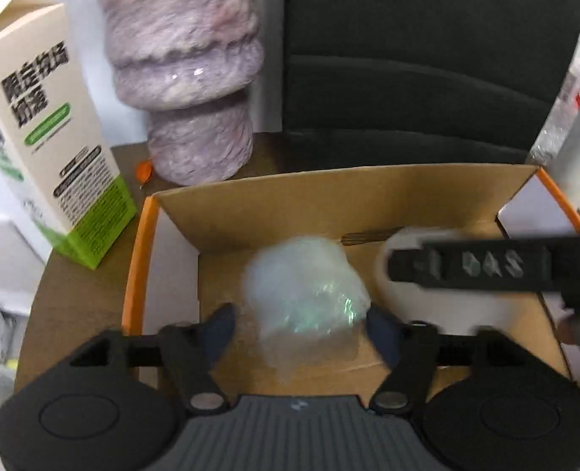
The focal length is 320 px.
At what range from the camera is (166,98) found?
0.648ft

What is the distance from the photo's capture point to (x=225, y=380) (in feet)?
0.587

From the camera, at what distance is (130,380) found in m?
0.062

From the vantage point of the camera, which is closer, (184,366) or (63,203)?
(184,366)

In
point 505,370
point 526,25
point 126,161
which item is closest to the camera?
point 505,370

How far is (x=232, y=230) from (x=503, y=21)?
0.266m

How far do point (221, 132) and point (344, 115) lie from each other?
0.104 metres

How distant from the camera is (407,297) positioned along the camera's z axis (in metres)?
0.205

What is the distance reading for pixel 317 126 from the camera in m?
0.241

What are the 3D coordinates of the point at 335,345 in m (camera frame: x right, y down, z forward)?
(0.020, 0.049, 0.134)

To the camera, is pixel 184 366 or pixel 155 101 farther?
pixel 155 101

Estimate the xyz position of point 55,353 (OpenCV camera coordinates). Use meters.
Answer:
(-0.181, 0.090, 0.180)

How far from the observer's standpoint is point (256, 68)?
220 millimetres

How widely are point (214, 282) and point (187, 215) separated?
0.052 m

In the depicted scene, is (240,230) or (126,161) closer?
(240,230)

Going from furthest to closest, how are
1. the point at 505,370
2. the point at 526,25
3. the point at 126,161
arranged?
1. the point at 126,161
2. the point at 526,25
3. the point at 505,370

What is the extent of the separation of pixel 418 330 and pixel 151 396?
82 mm

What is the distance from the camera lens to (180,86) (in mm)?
193

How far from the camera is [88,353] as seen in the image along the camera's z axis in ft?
0.247

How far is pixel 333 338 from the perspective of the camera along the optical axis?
0.431 ft

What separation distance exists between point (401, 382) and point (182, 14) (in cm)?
21.8

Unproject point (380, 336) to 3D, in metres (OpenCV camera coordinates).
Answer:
(0.034, 0.038, 0.110)

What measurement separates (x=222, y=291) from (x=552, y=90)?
1.089 ft
